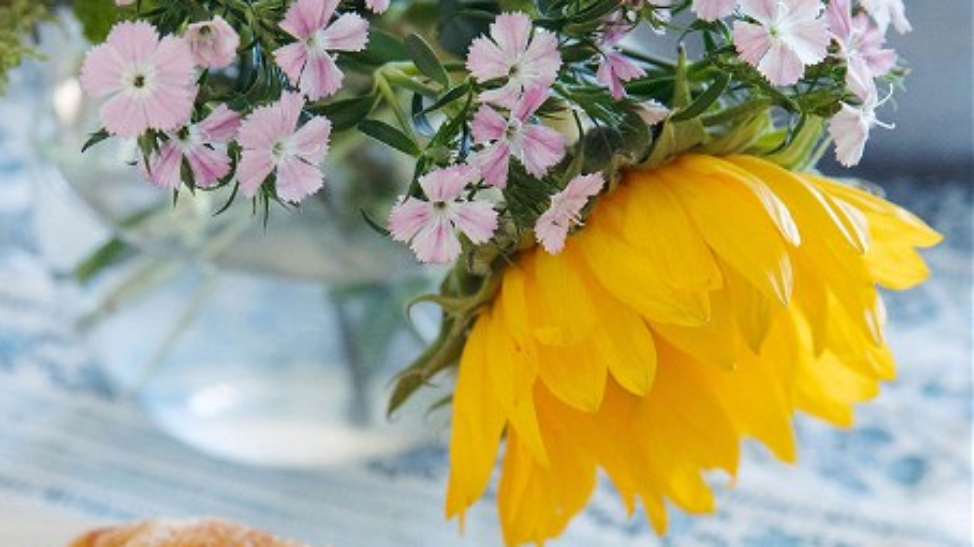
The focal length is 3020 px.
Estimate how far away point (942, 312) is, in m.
0.944
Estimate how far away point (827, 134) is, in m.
0.661
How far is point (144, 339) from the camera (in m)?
0.871
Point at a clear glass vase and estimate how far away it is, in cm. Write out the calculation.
Pixel: (237, 299)
Edge pixels: (35, 161), (438, 427)
Size in pixels = sqrt((438 - 35)^2 + (427 - 161)^2) = 483 px
True size ≈ 13.5 cm
Depth = focal length * true size / size in pixels = 3020 * 13.5 / 483 = 84.4 cm
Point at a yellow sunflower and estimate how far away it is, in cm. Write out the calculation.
Pixel: (674, 337)
Edge pixels: (451, 470), (906, 213)
Size in pixels = sqrt((906 - 451)^2 + (470 - 213)^2) = 523 px
True size ≈ 11.3 cm
Depth = focal length * true size / size in pixels = 3020 * 11.3 / 523 = 65.3 cm
